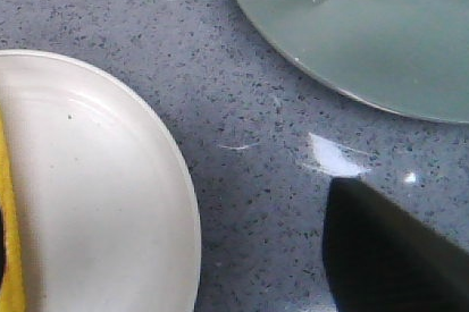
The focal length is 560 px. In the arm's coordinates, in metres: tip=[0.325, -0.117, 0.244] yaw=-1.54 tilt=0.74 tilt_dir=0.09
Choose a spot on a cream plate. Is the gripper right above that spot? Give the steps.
Cream plate: at (109, 213)
Where the gripper would land: (177, 258)
Offset right in the image ≈ -0.034 m
Offset up in the image ≈ 0.022 m
Image right, in the arm's axes = (cos(yaw), sin(yaw)) = (cos(-1.54), sin(-1.54)) = (0.031, -1.000)
Image up, in the arm's axes = (-sin(yaw), cos(yaw)) = (1.000, 0.031)
Move = offset right * image right + offset up * image up = -0.034 * (0.031, -1.000) + 0.022 * (1.000, 0.031) = (0.021, 0.035) m
New position = tip + move = (0.325, -0.117) + (0.021, 0.035) = (0.346, -0.082) m
Distance to move = sqrt(0.021^2 + 0.035^2) = 0.041 m
Lined up (within 0.02 m)? 0.041 >= 0.02, so no
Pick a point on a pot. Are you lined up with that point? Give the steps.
Pot: at (415, 20)
Where the gripper would land: (177, 258)
Offset right in the image ≈ 0.090 m
Offset up in the image ≈ 0.080 m
Image right, in the arm's axes = (cos(yaw), sin(yaw)) = (cos(-1.54), sin(-1.54)) = (0.031, -1.000)
Image up, in the arm's axes = (-sin(yaw), cos(yaw)) = (1.000, 0.031)
Move = offset right * image right + offset up * image up = 0.090 * (0.031, -1.000) + 0.080 * (1.000, 0.031) = (0.083, -0.088) m
New position = tip + move = (0.325, -0.117) + (0.083, -0.088) = (0.408, -0.205) m
Distance to move = sqrt(0.083^2 + (-0.088)^2) = 0.121 m
Lined up (within 0.02 m)? 0.121 >= 0.02, so no
